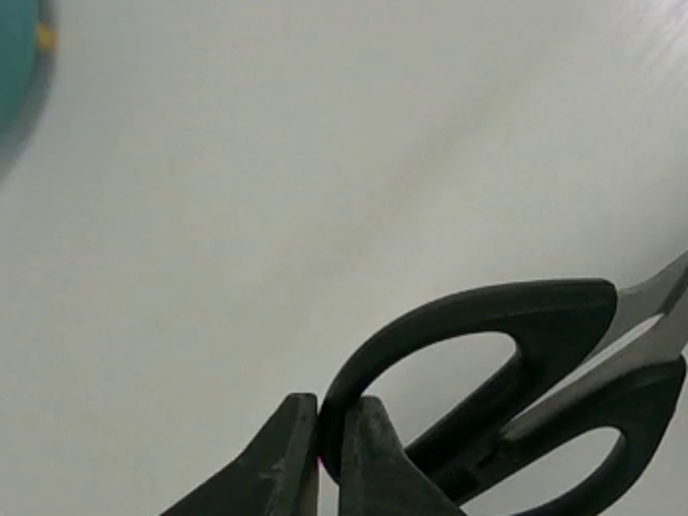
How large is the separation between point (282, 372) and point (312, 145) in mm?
100

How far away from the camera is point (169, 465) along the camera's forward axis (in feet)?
1.22

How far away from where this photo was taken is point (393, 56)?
0.31 metres

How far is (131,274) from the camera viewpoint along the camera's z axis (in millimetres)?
363

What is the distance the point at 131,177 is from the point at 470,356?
0.17 m

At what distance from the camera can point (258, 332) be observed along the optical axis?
0.34 metres

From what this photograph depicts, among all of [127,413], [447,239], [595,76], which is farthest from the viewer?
[127,413]

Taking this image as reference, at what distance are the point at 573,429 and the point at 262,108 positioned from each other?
0.23 m

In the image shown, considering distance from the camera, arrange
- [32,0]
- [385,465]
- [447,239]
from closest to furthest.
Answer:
[385,465] < [447,239] < [32,0]

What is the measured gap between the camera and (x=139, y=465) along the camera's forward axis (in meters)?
0.38

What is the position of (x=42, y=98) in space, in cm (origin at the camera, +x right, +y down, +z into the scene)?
(-13.8, -7.3, 36.5)

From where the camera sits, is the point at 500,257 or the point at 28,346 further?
the point at 28,346

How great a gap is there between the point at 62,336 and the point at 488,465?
0.970 ft

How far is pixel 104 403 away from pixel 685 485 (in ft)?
0.88

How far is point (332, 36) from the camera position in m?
0.32

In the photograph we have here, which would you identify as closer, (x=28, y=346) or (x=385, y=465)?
(x=385, y=465)

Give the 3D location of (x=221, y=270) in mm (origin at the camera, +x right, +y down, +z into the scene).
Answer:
(-55, 6, 348)

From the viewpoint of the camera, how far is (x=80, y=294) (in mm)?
375

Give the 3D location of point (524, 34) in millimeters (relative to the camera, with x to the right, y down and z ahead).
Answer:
(66, -82, 291)

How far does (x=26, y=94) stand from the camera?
36.7 centimetres

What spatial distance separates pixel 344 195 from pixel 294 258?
0.117 feet

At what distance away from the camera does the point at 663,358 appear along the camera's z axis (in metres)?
0.13

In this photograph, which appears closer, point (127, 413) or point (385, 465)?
point (385, 465)
